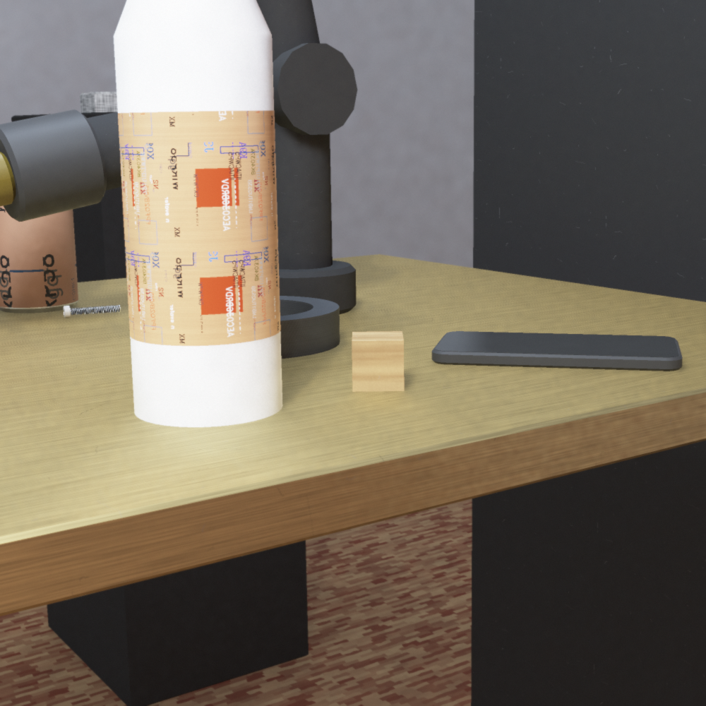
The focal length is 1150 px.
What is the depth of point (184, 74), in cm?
52.5
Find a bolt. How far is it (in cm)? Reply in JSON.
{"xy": [90, 310], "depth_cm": 88.4}
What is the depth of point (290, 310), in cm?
79.4
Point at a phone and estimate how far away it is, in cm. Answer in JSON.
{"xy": [559, 351], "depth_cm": 68.4}
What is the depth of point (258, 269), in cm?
55.7
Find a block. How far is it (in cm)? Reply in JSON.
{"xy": [378, 361], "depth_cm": 62.2}
